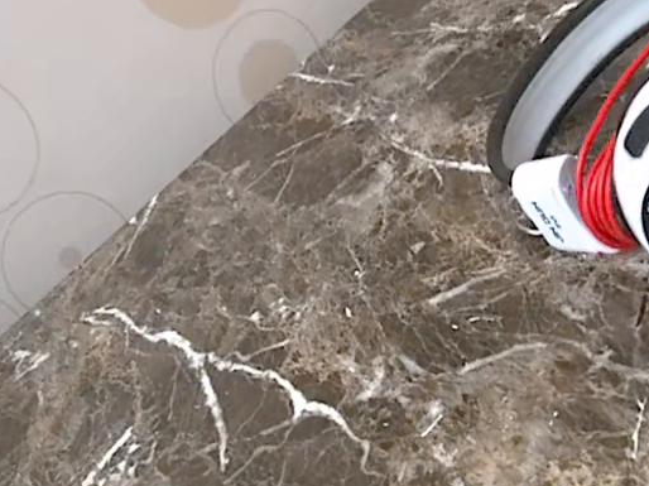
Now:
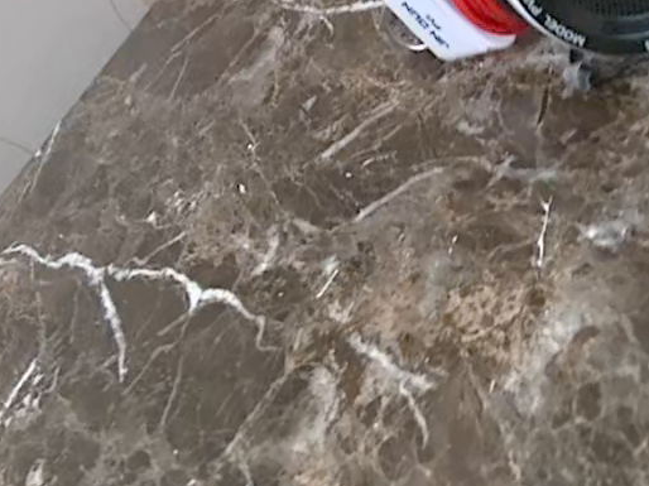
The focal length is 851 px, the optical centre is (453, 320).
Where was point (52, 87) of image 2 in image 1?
[148, 157]
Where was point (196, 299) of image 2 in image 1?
[300, 409]
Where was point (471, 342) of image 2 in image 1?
out of view
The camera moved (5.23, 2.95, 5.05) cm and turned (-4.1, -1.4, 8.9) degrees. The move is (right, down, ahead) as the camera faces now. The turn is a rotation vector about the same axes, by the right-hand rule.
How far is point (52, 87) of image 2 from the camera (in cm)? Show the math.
In image 1: (148, 157)
Lens distortion: small, but non-square pixels can throw off triangulation
Estimated depth ≈ 65.9 cm
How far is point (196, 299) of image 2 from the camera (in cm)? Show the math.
In image 1: (300, 409)
Lens distortion: small
Corrected for the turn = (300, 409) rotated by (4.1, 1.4, -8.9) degrees = (333, 369)
Disparity in x = 333 − 196 = 137 px
Pixels from centre = 333 − 453 = -120 px
Depth = (focal length × move right − pixels from centre × move ahead) / disparity = (851 × 5.23 − (-120) × 5.05) / 137 = (4450.73 − (-606)) / 137 = 5056.73 / 137 = 36.9 cm
